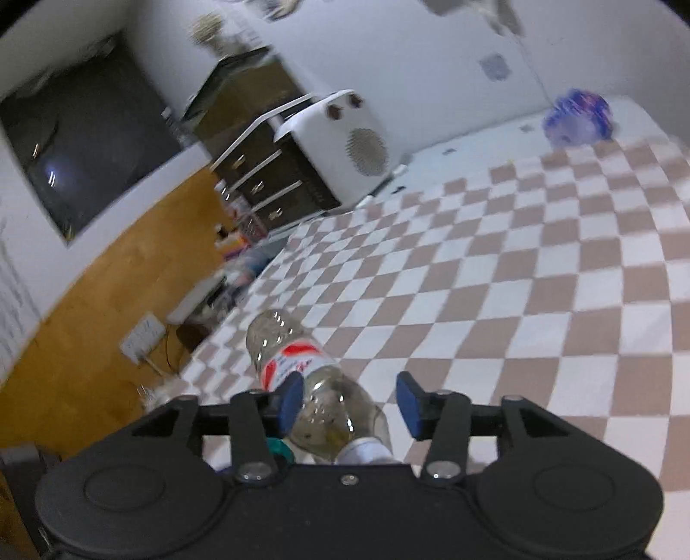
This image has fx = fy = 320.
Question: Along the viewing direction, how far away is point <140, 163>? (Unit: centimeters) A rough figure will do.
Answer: It's roughly 96 centimeters from the lens.

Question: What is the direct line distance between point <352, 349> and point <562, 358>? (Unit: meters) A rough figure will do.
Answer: Looks like 0.19 meters.

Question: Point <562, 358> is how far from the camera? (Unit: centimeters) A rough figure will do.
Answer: It's 16 centimeters away.

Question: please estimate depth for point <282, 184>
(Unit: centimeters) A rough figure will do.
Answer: That's 76 centimeters.

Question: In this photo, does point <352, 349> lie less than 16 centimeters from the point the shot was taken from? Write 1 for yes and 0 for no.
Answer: 0

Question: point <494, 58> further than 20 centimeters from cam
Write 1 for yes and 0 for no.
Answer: 1

